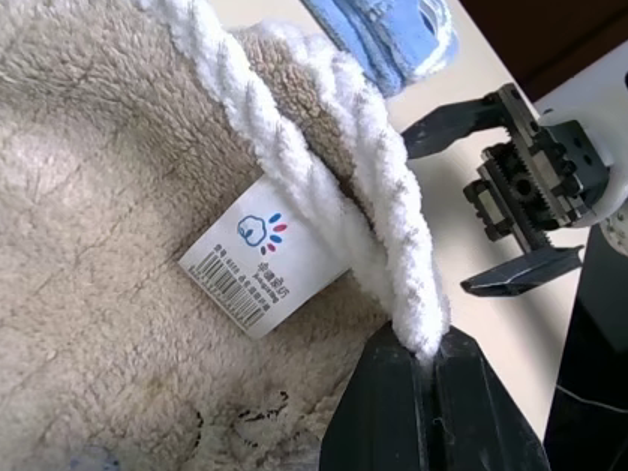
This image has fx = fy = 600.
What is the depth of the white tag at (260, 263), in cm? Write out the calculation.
True span: about 3.3 cm
Opposite edges: (221, 218), (298, 306)
Span in pixels = sqrt((298 - 221)^2 + (306 - 218)^2) = 117 px
Depth = focal length * true span / span in pixels = 600 * 3.3 / 117 = 16.9 cm
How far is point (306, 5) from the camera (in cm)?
42.0
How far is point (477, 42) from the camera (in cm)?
65.9
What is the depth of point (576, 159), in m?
0.331
